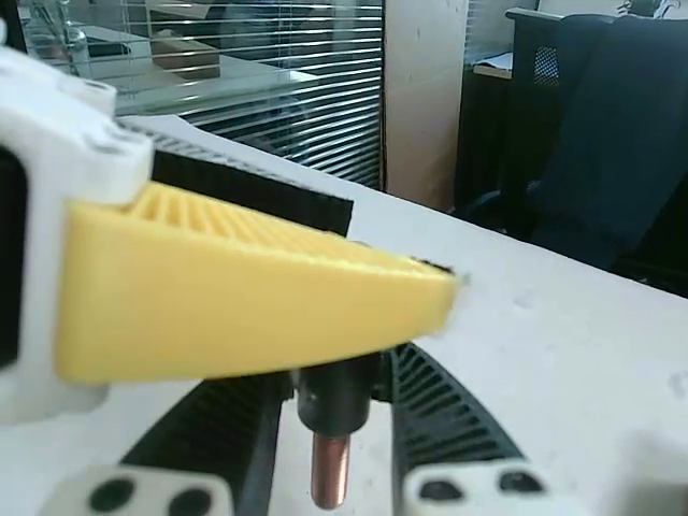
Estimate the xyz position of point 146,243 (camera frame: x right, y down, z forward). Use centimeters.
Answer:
(-2.6, -0.2, 6.1)

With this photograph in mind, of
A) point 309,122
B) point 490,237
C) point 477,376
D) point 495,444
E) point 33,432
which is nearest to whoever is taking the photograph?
point 495,444

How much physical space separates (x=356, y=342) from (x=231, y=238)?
0.031m

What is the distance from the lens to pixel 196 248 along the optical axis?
0.064m

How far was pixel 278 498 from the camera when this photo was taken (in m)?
0.226

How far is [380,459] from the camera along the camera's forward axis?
0.249 metres

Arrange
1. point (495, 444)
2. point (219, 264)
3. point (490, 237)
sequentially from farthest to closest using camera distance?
point (490, 237), point (495, 444), point (219, 264)

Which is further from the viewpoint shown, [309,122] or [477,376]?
[309,122]

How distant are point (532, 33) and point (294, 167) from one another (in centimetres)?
30.7

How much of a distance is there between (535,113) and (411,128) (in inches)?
31.04

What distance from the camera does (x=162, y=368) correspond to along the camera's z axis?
2.56 inches

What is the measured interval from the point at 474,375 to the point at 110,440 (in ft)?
0.690

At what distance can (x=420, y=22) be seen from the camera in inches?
45.64

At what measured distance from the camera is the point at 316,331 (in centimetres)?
8.0

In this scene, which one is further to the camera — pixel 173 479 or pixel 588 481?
pixel 588 481

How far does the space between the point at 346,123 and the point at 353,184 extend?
1.970ft

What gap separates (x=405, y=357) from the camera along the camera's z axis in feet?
0.389

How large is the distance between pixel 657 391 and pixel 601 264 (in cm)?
19.9

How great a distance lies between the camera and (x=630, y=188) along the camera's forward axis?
1.492ft

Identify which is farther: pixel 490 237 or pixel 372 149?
pixel 372 149

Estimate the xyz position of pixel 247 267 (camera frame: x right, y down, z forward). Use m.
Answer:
(-0.015, 0.001, 0.070)

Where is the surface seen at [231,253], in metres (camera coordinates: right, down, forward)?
(-0.017, -0.001, 0.068)

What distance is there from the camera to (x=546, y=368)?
0.323 metres
